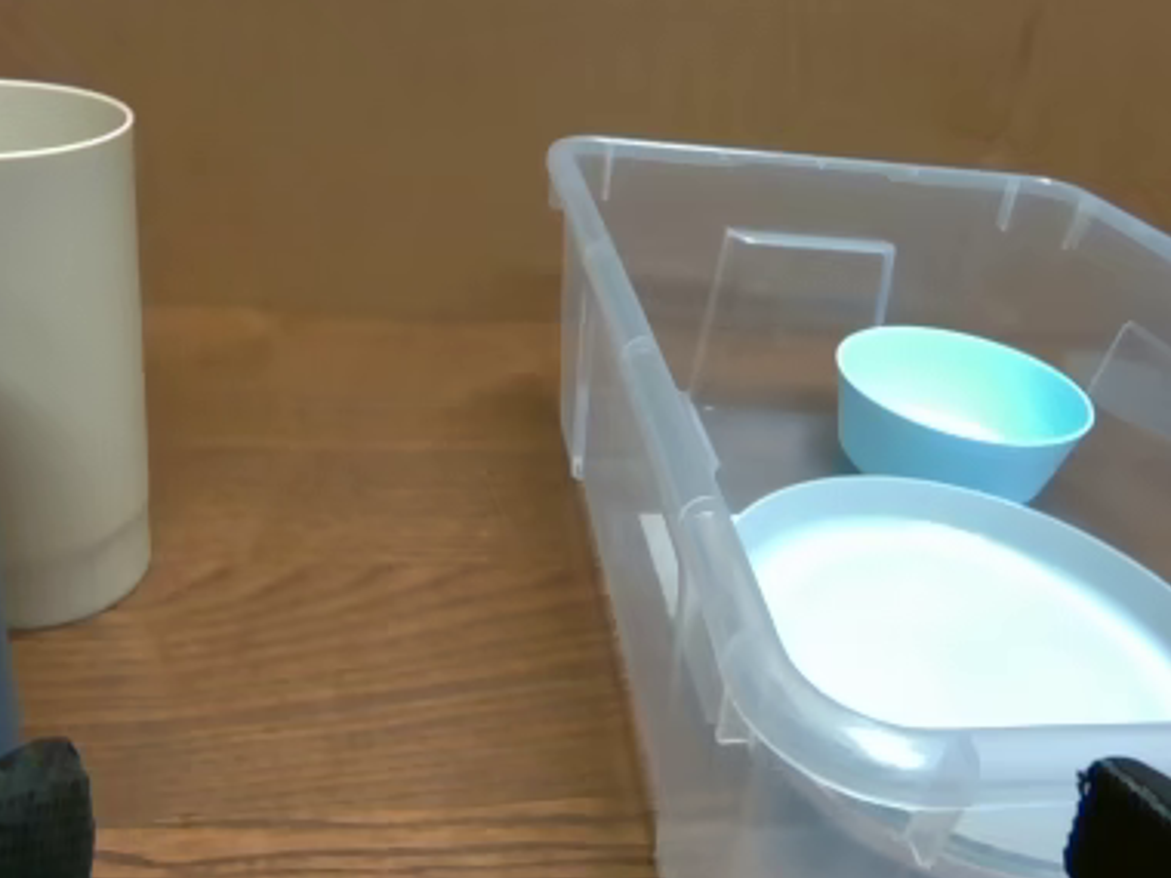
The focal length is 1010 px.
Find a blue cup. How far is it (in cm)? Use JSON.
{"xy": [938, 386], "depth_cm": 50.0}
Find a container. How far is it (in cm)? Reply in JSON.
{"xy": [747, 254], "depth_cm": 50.3}
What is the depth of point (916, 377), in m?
0.497
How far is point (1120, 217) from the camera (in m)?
0.484
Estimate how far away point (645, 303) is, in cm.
50.7
